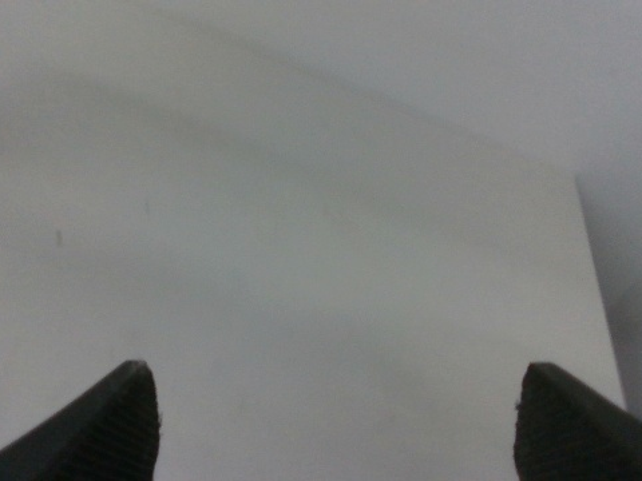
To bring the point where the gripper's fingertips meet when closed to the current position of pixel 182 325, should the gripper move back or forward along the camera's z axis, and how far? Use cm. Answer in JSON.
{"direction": "forward", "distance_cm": 20.5}

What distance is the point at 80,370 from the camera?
0.287 m

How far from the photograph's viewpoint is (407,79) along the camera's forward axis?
24.04 inches

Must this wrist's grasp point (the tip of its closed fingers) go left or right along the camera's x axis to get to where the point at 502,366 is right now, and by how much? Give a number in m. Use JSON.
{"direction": "right", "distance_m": 0.111}

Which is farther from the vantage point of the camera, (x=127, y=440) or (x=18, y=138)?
(x=18, y=138)

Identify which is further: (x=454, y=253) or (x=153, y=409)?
(x=454, y=253)

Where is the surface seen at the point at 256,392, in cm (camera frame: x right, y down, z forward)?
(-3.4, 7.9, 31.4)

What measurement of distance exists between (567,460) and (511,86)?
549 millimetres

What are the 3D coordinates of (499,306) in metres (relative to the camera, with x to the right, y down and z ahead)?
(0.126, 0.047, 0.429)

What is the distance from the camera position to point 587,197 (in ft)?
2.157

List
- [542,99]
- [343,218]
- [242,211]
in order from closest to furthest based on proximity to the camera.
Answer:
1. [242,211]
2. [343,218]
3. [542,99]

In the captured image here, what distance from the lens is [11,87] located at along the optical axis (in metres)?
0.403

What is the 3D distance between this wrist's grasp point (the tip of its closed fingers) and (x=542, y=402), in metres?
0.036

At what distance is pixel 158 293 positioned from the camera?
1.090 ft

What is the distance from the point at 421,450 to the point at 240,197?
19.8 cm

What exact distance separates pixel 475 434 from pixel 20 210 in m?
0.285

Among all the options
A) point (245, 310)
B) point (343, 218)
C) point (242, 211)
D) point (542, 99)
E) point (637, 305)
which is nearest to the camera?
point (245, 310)

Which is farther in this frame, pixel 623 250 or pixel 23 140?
pixel 623 250

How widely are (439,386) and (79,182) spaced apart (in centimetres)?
24.9

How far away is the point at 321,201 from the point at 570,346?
0.663 feet

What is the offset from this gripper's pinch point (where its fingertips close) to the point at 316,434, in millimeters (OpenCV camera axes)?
(-7, 68, 191)

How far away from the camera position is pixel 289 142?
1.565 feet

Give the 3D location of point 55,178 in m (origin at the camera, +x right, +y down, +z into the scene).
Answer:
(-0.159, -0.037, 0.362)

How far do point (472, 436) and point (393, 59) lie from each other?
1.275ft

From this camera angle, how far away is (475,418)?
1.161ft

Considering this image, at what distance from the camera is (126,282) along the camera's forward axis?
329mm

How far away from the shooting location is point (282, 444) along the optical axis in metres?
0.300
